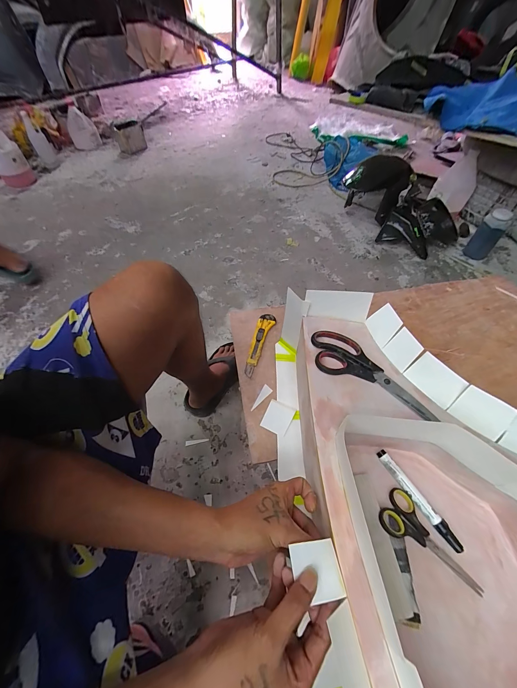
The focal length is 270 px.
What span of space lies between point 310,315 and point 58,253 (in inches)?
49.98

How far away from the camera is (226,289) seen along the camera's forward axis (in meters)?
1.063

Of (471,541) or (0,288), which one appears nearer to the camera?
(471,541)

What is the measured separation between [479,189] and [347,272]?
0.739 m

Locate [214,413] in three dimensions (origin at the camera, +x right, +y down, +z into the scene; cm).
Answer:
(-12.6, 19.7, 77.0)

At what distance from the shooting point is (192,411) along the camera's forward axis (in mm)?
765

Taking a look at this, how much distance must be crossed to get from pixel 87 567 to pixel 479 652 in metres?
0.459

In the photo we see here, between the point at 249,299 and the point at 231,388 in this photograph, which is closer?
the point at 231,388

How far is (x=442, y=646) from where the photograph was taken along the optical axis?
12.21 inches

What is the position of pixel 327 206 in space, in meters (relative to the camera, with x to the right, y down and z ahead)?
(0.352, -0.699, 1.382)

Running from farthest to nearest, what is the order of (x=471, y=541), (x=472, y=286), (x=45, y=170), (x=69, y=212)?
(x=45, y=170) > (x=69, y=212) > (x=472, y=286) > (x=471, y=541)

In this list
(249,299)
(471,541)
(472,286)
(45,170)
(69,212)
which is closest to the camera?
(471,541)

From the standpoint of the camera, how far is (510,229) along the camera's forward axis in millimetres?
1248

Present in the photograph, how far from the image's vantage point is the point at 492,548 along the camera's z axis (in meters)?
0.363

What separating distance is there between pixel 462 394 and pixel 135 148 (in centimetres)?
232.1

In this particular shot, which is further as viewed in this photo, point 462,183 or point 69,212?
point 69,212

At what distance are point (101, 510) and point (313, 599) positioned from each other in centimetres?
23.0

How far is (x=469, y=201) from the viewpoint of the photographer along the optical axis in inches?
50.28

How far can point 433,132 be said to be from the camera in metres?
1.938

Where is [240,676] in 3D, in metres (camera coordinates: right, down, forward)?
(-0.014, 0.267, 0.219)

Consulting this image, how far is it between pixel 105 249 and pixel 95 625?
126.1 cm

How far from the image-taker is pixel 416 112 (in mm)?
1084

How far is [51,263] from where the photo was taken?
1146 mm
